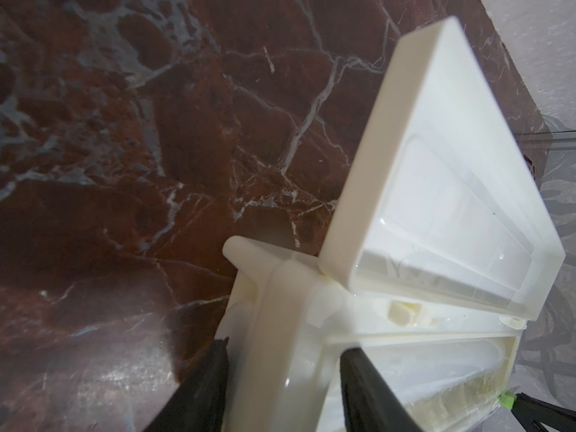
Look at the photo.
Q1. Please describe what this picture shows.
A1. A cream-coloured plastic container with its lid raised rests on a glossy reddish-brown surface, with dark gripper fingers visible at the bottom edge.

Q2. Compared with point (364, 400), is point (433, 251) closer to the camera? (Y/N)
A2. N

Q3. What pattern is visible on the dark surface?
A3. Pale, marble-like veining

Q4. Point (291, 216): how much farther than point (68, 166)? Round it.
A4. approx. 7 cm

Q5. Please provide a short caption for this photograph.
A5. An open cream plastic box seen from a gripper's camera.

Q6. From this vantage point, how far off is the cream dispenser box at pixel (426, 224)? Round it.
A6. approx. 12 cm

